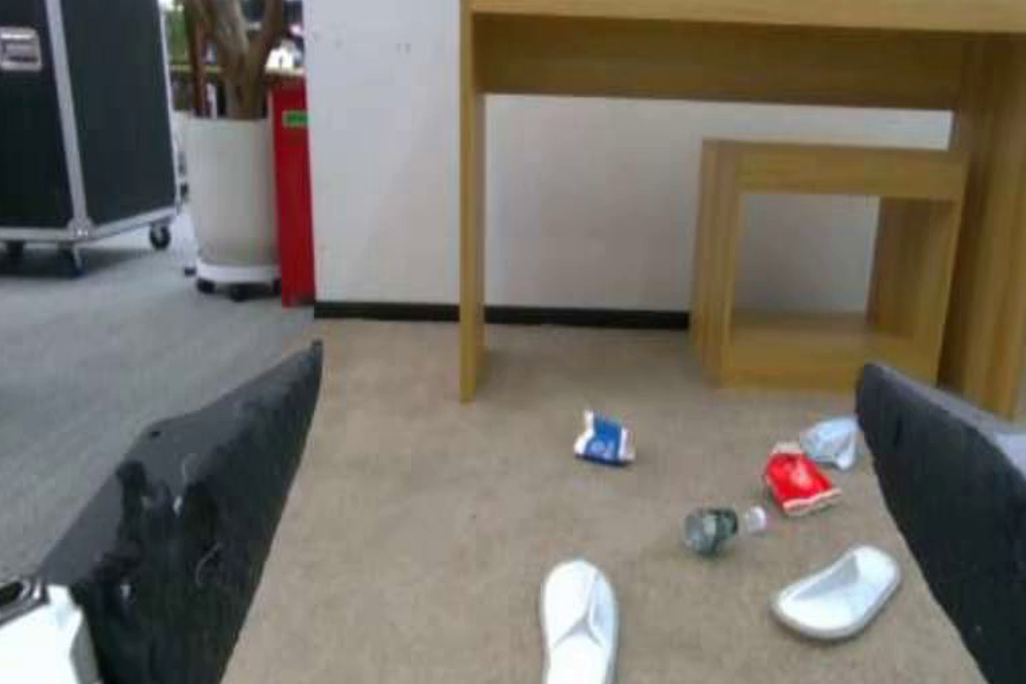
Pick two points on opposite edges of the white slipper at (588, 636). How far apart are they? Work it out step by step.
True size ≈ 9.7 cm
Endpoints: (544, 636), (616, 636)
Apparent size = 616 - 544 = 72 px
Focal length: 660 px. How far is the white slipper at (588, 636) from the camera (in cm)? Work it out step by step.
Depth = focal length * true size / apparent size = 660 * 9.7 / 72 = 88.9 cm
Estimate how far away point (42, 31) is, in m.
2.254
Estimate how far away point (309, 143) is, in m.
2.194
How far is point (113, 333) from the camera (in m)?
1.974
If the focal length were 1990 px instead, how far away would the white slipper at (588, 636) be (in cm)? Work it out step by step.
Depth = focal length * true size / apparent size = 1990 * 9.7 / 72 = 268.1 cm
